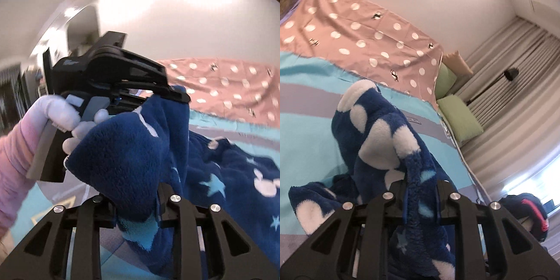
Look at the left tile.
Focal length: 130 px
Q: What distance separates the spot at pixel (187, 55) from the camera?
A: 1.10 meters.
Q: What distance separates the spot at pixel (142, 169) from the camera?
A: 0.08 meters.
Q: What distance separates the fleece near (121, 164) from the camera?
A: 0.08 meters.
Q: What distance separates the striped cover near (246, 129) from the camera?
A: 0.60 meters.
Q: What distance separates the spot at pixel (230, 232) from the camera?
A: 0.05 meters.
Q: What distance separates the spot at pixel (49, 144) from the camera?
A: 0.10 meters.
